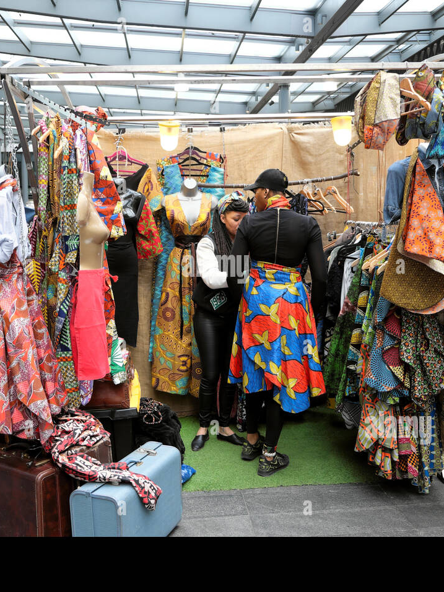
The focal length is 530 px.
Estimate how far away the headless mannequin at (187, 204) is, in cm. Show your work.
Opposite edges: (187, 177), (192, 225)
True size ~ 36.4 cm
Size in pixels = sqrt((192 - 187)**2 + (225 - 177)**2) = 48 px
Distance from the camera = focal length * true size / size in pixels = 530 * 36.4 / 48 = 401.9 cm
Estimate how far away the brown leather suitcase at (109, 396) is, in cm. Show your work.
Opposite edges: (83, 407), (129, 407)
True size ~ 24.5 cm
Size in pixels = 129 - 83 = 46 px
Distance from the camera = focal length * true size / size in pixels = 530 * 24.5 / 46 = 282.3 cm
